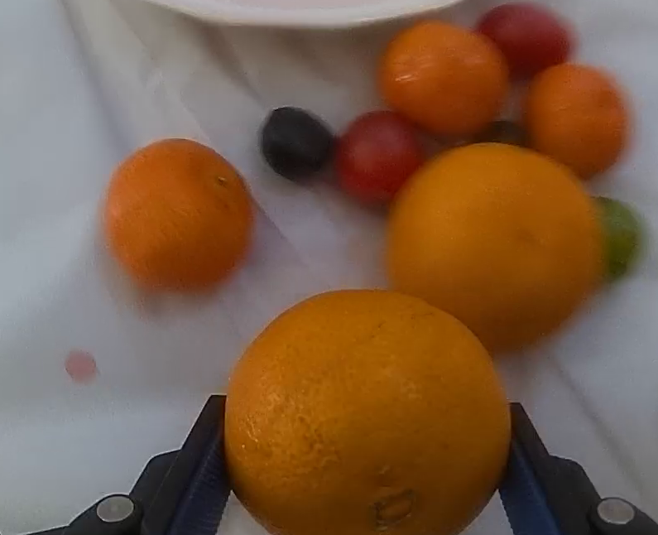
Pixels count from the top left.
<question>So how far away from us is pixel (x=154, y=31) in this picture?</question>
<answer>16.1 cm</answer>
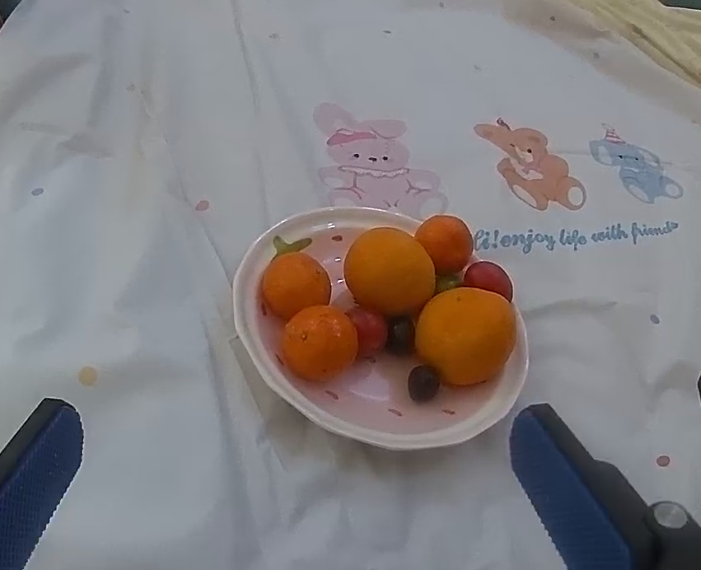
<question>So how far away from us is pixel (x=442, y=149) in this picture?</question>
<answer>47.9 cm</answer>
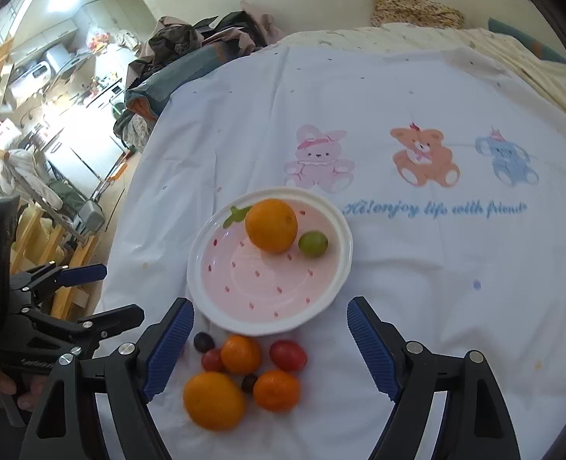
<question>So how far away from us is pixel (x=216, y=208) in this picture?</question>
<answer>35.4 cm</answer>
